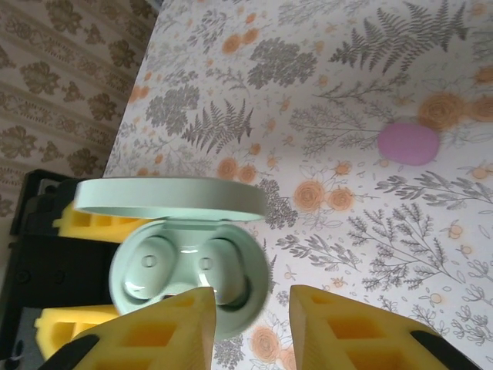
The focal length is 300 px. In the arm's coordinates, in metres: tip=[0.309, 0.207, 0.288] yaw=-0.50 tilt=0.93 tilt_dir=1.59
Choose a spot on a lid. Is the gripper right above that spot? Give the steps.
Lid: pixel (204, 198)
Going straight down, the gripper lands at: (262, 298)
Offset right in the picture ≈ 0.006 m (as if seen from straight overhead; perspective puts the point's pixel left of the landing spot)
Offset up in the picture ≈ 0.025 m
Picture right, in the arm's axes = (cos(yaw), sin(yaw)) = (cos(-0.50), sin(-0.50)) = (0.878, -0.479)
Picture up, in the arm's axes = (-sin(yaw), cos(yaw)) = (0.479, 0.878)
Move = offset right × picture right + offset up × picture up = 0.006 × (0.878, -0.479) + 0.025 × (0.479, 0.878) = (0.017, 0.019) m
Target = tip + move = (0.309, 0.207) + (0.017, 0.019) = (0.326, 0.226) m
Distance to move = √(0.017² + 0.019²) = 0.025 m
Lined up (within 0.02 m)? 0.025 ≥ 0.02, so no
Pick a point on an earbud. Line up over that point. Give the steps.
Earbud: pixel (152, 260)
Going straight down, the gripper lands at: (262, 298)
Offset right in the picture ≈ -0.030 m
Offset up in the picture ≈ 0.012 m
Picture right, in the arm's axes = (cos(yaw), sin(yaw)) = (cos(-0.50), sin(-0.50)) = (0.878, -0.479)
Picture up, in the arm's axes = (-sin(yaw), cos(yaw)) = (0.479, 0.878)
Move = offset right × picture right + offset up × picture up = -0.030 × (0.878, -0.479) + 0.012 × (0.479, 0.878) = (-0.021, 0.025) m
Target = tip + move = (0.309, 0.207) + (-0.021, 0.025) = (0.288, 0.232) m
Distance to move = √((-0.021)² + 0.025²) = 0.033 m
Lined up before moving (within 0.02 m)? 0.033 ≥ 0.02, so no
